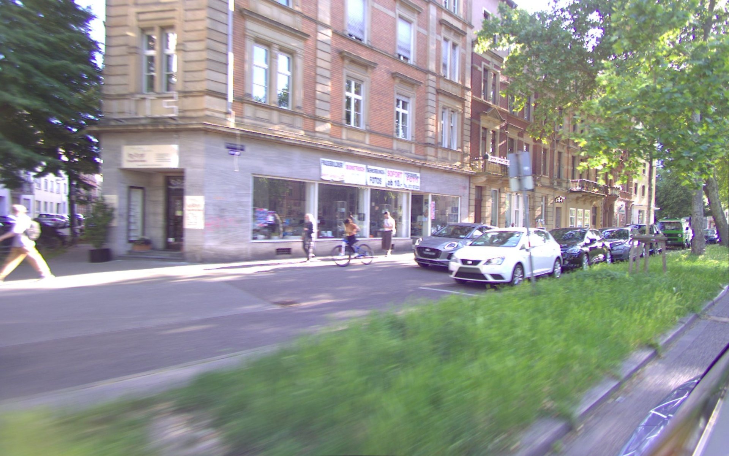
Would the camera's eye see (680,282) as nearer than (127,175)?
Yes

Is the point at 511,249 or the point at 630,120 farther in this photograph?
the point at 630,120

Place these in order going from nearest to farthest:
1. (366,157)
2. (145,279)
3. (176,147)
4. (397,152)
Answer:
1. (145,279)
2. (176,147)
3. (366,157)
4. (397,152)

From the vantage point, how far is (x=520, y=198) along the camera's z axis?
2696cm

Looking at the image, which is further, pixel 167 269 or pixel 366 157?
pixel 366 157

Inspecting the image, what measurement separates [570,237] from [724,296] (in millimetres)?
4806

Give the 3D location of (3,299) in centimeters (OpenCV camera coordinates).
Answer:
(-652, 133, 689)

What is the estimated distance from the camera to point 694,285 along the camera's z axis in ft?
24.9

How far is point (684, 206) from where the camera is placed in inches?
2908

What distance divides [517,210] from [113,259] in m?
24.5

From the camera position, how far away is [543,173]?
28262 millimetres

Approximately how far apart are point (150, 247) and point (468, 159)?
16.4 meters

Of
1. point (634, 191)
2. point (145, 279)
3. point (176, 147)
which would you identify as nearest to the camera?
point (145, 279)

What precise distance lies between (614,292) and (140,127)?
43.2ft

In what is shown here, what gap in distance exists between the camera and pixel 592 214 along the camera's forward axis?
118 feet

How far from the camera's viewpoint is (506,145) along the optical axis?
24.6 meters

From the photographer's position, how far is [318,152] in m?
14.7

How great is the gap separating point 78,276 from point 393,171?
487 inches

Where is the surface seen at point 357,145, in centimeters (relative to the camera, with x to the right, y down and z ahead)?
(-9, -323, 1617)

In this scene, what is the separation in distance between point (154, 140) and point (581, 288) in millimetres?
12484

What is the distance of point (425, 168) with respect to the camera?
751 inches

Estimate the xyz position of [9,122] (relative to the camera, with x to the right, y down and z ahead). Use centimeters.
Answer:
(-1209, -334, 1300)

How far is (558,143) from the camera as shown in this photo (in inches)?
1200
